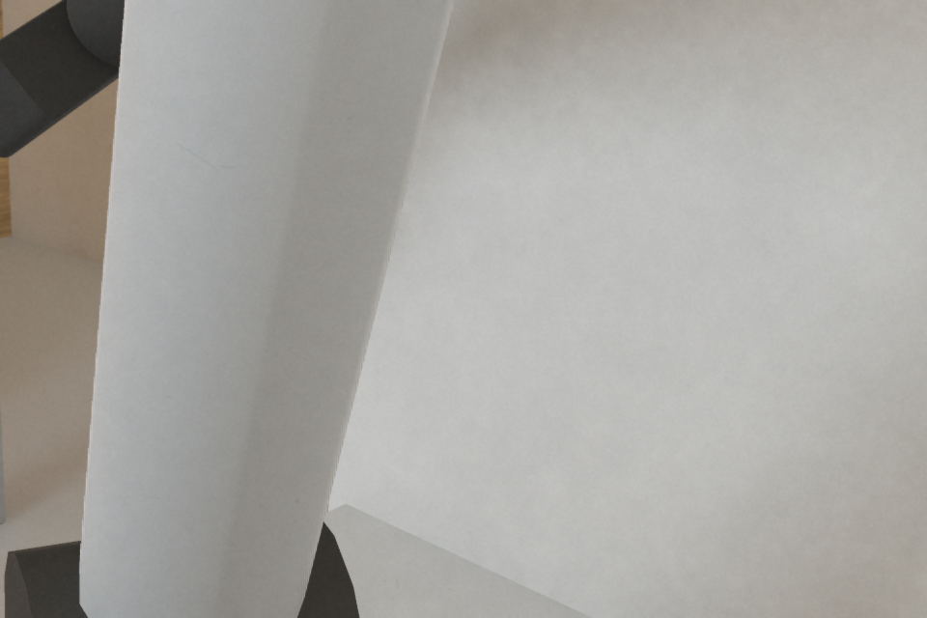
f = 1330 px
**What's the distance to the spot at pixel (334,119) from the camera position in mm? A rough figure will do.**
219 millimetres

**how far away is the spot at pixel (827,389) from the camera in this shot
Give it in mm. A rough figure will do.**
499 millimetres

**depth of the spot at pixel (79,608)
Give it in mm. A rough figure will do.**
317 millimetres

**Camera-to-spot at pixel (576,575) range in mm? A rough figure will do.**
595 millimetres

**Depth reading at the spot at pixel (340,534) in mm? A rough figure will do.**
652 millimetres

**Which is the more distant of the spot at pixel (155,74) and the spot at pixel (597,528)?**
the spot at pixel (597,528)

